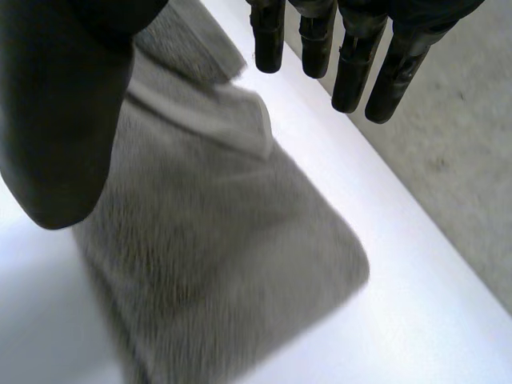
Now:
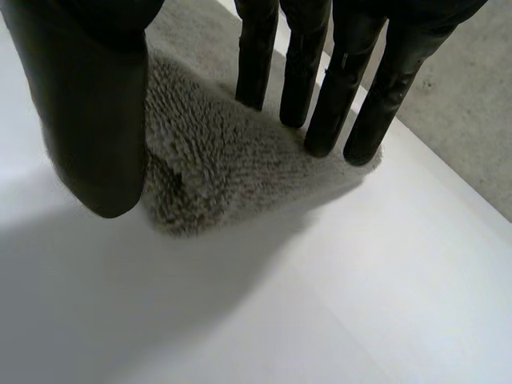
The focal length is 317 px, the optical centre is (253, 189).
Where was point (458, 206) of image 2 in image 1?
[455, 295]
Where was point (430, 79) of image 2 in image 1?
[444, 157]
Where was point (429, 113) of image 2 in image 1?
[439, 190]
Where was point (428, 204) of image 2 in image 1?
[422, 294]
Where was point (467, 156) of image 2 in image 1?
[473, 239]
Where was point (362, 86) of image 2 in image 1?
[376, 152]
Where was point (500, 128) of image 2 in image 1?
[509, 219]
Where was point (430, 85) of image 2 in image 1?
[443, 163]
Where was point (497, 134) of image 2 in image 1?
[505, 224]
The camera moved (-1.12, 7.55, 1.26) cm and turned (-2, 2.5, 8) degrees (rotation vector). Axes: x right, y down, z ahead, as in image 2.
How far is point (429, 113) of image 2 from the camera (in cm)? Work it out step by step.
Same point in image 1: (439, 190)
Lens distortion: small
With the camera's turn undone = (439, 190) rotated by (2, -2.5, -8) degrees = (419, 155)
Disparity in y = 155 - 113 = 42 px
Pixels from centre = 155 - 189 = -34 px
Depth = (focal length × move down - pixels from centre × move ahead) / disparity = (317 × 7.55 - (-34) × 1.26) / 42 = (2393.35 - (-42.84)) / 42 = 2436.19 / 42 = 58.0 cm
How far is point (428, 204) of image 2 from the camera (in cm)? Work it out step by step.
Same point in image 1: (422, 294)
Lens distortion: small
With the camera's turn undone = (422, 294) rotated by (2, -2.5, -8) degrees = (415, 257)
Disparity in y = 257 - 204 = 53 px
Pixels from centre = 257 - 189 = 68 px
Depth = (focal length × move down - pixels from centre × move ahead) / disparity = (317 × 7.55 - 68 × 1.26) / 53 = (2393.35 - 85.68) / 53 = 2307.67 / 53 = 43.5 cm
